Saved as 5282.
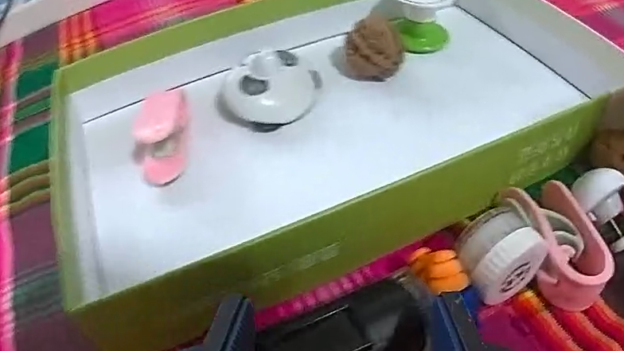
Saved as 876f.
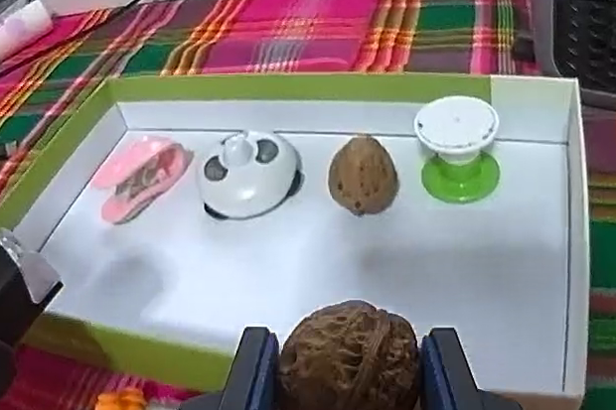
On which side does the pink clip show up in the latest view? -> left
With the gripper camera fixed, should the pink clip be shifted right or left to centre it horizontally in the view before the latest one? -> right
